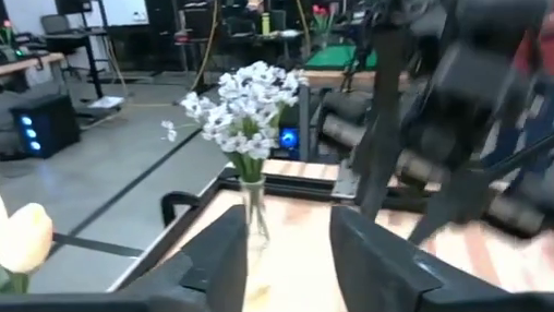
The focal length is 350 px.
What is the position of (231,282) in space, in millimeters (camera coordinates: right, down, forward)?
(-10, 28, 77)

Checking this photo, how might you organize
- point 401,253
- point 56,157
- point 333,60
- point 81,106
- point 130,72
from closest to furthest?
point 401,253
point 333,60
point 56,157
point 81,106
point 130,72

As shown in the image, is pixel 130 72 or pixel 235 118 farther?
pixel 130 72

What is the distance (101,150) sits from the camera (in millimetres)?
3376

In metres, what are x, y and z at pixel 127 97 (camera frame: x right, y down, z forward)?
(-2.119, -0.823, 4.858)

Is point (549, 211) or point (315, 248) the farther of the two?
point (315, 248)

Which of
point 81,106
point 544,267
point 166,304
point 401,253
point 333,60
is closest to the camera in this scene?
point 166,304

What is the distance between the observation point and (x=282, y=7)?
4522 mm

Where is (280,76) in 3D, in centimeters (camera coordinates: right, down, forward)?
(0.5, -12.8, 57.8)

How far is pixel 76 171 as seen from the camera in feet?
9.676

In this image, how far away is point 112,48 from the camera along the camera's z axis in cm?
516.8

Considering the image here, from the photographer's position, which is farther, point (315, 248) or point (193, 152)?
point (193, 152)

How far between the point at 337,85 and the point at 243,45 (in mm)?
2722

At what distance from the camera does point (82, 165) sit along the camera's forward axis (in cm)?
308.2

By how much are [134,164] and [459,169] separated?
10.333ft

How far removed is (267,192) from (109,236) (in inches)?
65.86

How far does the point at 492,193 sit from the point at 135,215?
7.846ft

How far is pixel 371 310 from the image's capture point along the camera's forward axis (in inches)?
3.06

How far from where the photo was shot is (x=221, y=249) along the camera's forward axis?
74 millimetres

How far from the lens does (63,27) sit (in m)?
4.095

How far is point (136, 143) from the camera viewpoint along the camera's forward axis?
3.488 m

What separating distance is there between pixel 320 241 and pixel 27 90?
3.996m

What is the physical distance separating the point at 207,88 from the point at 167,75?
863 millimetres
